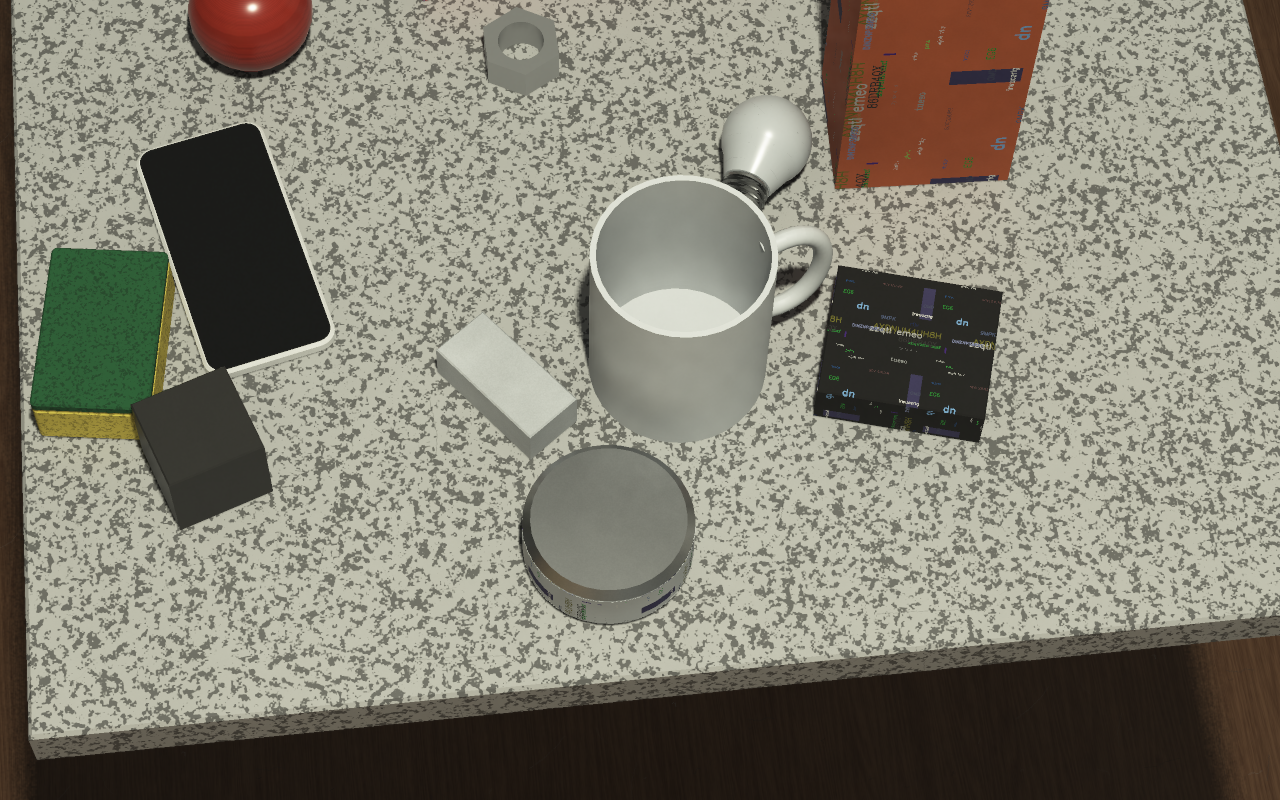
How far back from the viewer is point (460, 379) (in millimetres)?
1551

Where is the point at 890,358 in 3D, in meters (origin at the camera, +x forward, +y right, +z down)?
(1.550, 0.127, -0.021)

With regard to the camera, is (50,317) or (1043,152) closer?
(50,317)

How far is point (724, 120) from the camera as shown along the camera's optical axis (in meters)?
1.648

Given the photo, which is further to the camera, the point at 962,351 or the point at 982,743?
the point at 982,743

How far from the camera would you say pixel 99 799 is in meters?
2.379

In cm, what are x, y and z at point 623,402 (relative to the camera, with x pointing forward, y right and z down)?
(153.7, -0.8, 0.1)

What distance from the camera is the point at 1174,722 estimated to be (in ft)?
7.959

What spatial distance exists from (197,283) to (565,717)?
906mm

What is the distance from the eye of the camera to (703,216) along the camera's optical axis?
152.7 cm

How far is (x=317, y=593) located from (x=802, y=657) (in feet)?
0.791

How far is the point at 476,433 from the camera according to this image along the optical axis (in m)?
1.556

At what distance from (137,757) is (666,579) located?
3.332 feet

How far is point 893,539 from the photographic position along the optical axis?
153.2cm

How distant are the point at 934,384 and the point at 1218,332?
0.162 metres

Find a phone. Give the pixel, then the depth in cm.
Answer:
(235, 250), 159.4 cm

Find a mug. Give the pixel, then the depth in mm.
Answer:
(688, 284), 1589 mm

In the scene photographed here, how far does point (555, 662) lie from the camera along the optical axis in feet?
4.913

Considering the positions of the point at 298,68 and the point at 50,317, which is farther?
the point at 298,68
